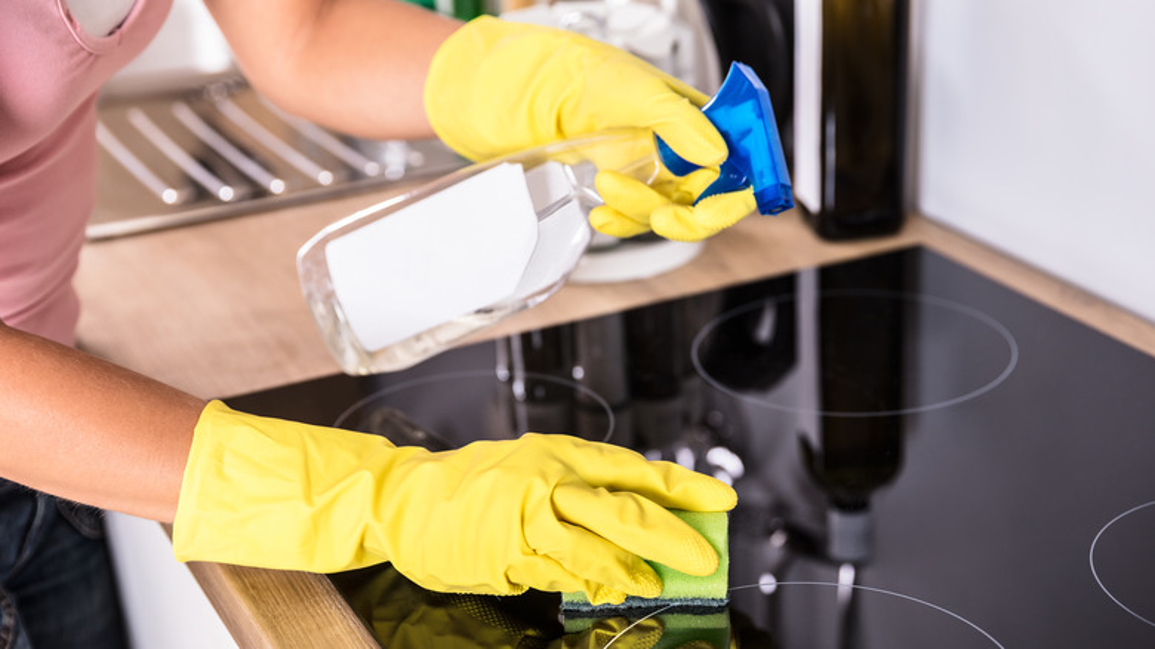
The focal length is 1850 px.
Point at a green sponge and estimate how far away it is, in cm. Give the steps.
Location: (673, 578)
Opposite edges: (563, 614), (729, 548)
Size in pixels = √((729 - 563)² + (614 - 548)²) = 179 px
True size ≈ 8.3 cm
Depth = focal length × true size / size in pixels = 1850 × 8.3 / 179 = 85.8 cm
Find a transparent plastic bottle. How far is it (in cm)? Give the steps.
Location: (502, 233)
Opposite edges: (316, 317), (773, 117)
Size in pixels = √((773 - 316)² + (317 - 117)²) = 499 px
True size ≈ 27.1 cm
Depth = focal length × true size / size in pixels = 1850 × 27.1 / 499 = 100.5 cm
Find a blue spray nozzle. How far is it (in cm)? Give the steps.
Location: (744, 142)
Opposite edges: (730, 65), (761, 212)
Size in pixels = √((761 - 730)² + (212 - 65)²) = 150 px
True size ≈ 7.6 cm
Depth = focal length × true size / size in pixels = 1850 × 7.6 / 150 = 93.7 cm
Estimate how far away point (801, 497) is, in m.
0.953
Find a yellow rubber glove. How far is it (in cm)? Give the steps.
Location: (440, 508)
Opposite edges: (182, 486), (733, 504)
Size in pixels = √((733 - 182)² + (504 - 486)²) = 551 px
True size ≈ 26.0 cm
Depth = focal length × true size / size in pixels = 1850 × 26.0 / 551 = 87.3 cm
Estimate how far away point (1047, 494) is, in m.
0.937
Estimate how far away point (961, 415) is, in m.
1.017
